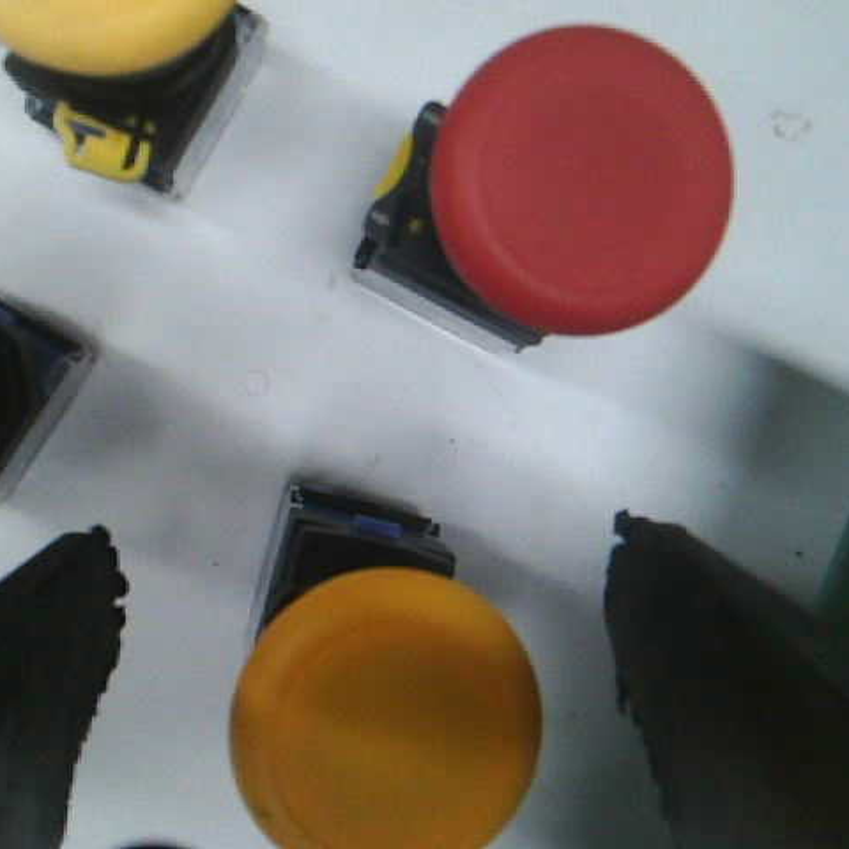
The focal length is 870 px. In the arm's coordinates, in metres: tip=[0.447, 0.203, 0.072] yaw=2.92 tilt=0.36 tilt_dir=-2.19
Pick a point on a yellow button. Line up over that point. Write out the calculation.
Yellow button: at (386, 711)
Where the gripper would land: (359, 636)
Offset right in the picture ≈ 0.001 m
Offset up in the picture ≈ -0.006 m
Picture right, in the arm's axes = (cos(yaw), sin(yaw)) = (cos(2.92), sin(2.92)) = (-0.976, 0.220)
Picture up, in the arm's axes = (-sin(yaw), cos(yaw)) = (-0.220, -0.976)
Move = offset right * picture right + offset up * picture up = 0.001 * (-0.976, 0.220) + (-0.006) * (-0.220, -0.976) = (0.000, 0.006) m
Target = tip + move = (0.447, 0.203) + (0.000, 0.006) = (0.447, 0.209) m
Length of the move = sqrt(0.000^2 + 0.006^2) = 0.006 m
Lined up before moving (within 0.02 m)? 0.006 < 0.02, so yes
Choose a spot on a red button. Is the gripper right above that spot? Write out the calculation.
Red button: at (582, 172)
Where the gripper would land: (359, 636)
Offset right in the picture ≈ 0.023 m
Offset up in the picture ≈ 0.061 m
Picture right, in the arm's axes = (cos(yaw), sin(yaw)) = (cos(2.92), sin(2.92)) = (-0.976, 0.220)
Picture up, in the arm's axes = (-sin(yaw), cos(yaw)) = (-0.220, -0.976)
Move = offset right * picture right + offset up * picture up = 0.023 * (-0.976, 0.220) + 0.061 * (-0.220, -0.976) = (-0.036, -0.054) m
Target = tip + move = (0.447, 0.203) + (-0.036, -0.054) = (0.411, 0.149) m
Length of the move = sqrt((-0.036)^2 + (-0.054)^2) = 0.065 m
Lined up (within 0.02 m)? 0.065 >= 0.02, so no
